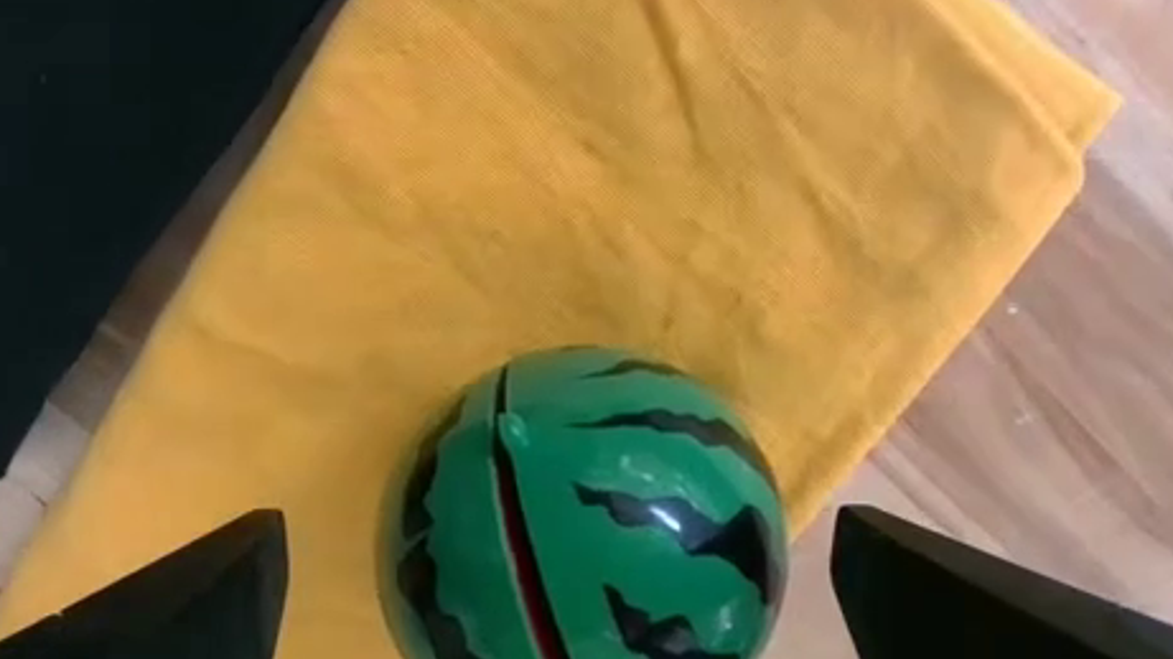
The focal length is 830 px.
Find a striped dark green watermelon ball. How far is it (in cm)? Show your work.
Pixel: (586, 555)
Edge pixels: (400, 487), (772, 619)
Apparent size = sqrt((772 - 400)**2 + (619 - 487)**2) = 395 px
Real size ~ 5.4 cm
Depth = focal length * real size / apparent size = 830 * 5.4 / 395 = 11.3 cm
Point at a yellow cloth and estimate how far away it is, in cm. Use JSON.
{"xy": [706, 153], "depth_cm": 13.7}
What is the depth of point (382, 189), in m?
0.139
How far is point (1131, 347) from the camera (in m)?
0.154
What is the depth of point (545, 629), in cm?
10.5
